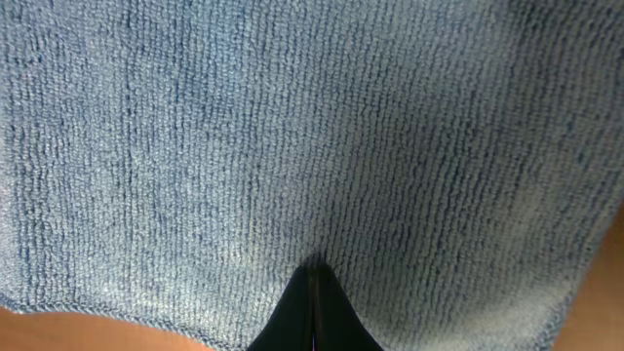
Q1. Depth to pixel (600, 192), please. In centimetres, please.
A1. 8.1cm.

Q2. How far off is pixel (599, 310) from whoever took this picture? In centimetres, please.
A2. 9.0cm.

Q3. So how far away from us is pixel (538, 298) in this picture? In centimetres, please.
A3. 9.0cm.

